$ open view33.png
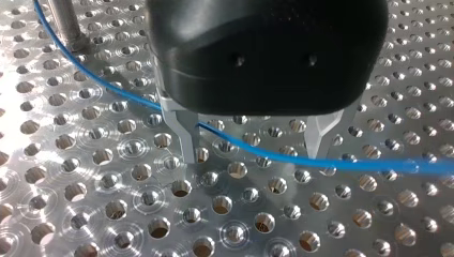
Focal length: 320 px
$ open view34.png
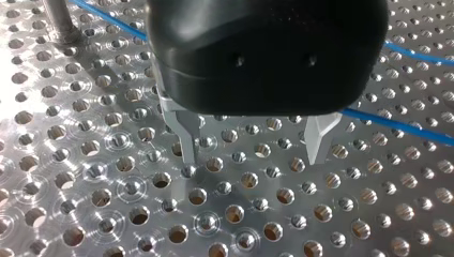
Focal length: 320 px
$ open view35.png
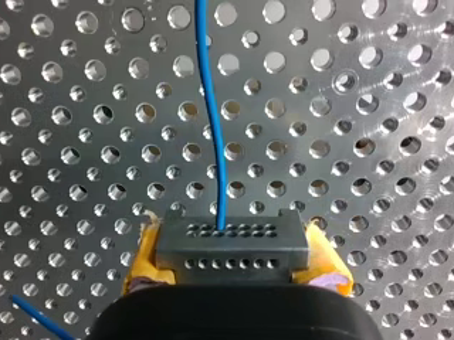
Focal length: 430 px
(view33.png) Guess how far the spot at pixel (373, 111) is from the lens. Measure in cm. About 18.9 centimeters.
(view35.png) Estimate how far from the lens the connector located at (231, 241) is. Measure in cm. About 11.2 centimeters.
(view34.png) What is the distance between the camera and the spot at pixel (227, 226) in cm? About 15.4 centimeters.
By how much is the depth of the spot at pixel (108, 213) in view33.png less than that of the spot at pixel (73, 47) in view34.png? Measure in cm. 6.2 centimeters.
